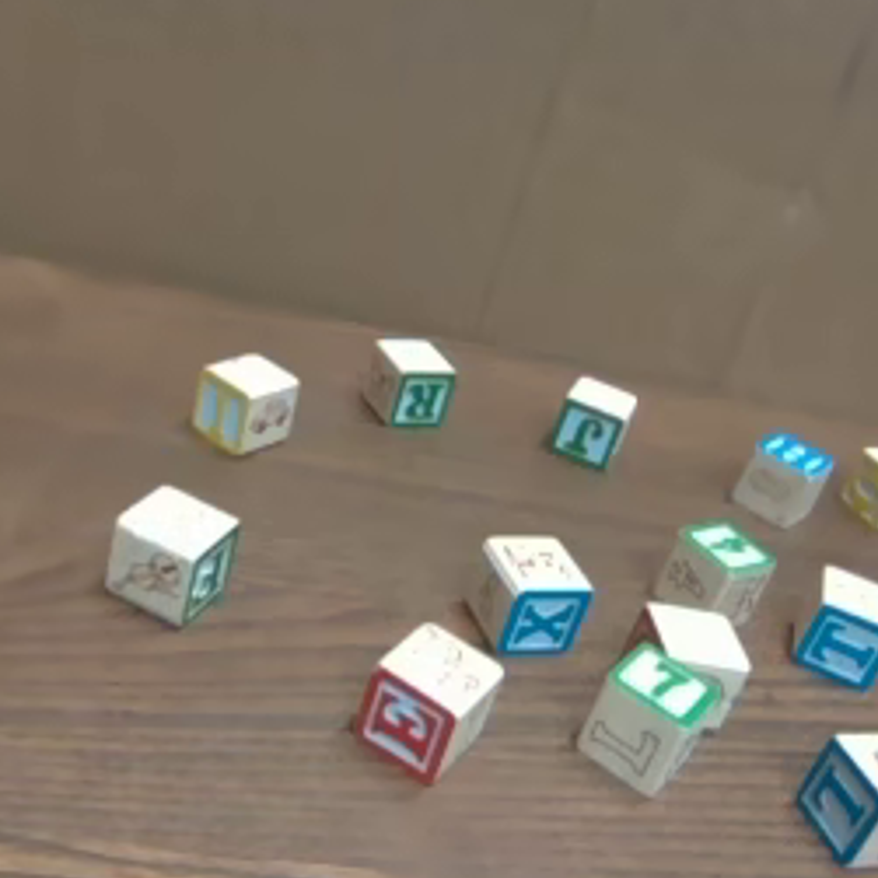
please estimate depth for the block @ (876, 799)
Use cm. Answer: 33.8 centimeters
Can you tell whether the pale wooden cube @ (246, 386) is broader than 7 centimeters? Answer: No
